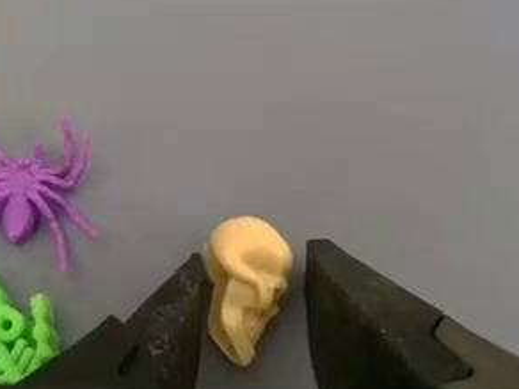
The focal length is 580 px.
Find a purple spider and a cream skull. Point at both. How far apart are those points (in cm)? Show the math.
Purple spider: pixel (22, 185), depth ≈ 10.9 cm
Cream skull: pixel (246, 251), depth ≈ 9.8 cm
Difference in the image plane ≈ 4.3 cm
Depth difference = 10.9 - 9.8 = 1.1 cm
Total distance = √(difference in the image plane² + depth difference²) = √(4.3² + 1.1²) = 4.4 cm
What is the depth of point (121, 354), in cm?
6.3
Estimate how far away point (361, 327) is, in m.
0.08
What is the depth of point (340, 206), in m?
0.11
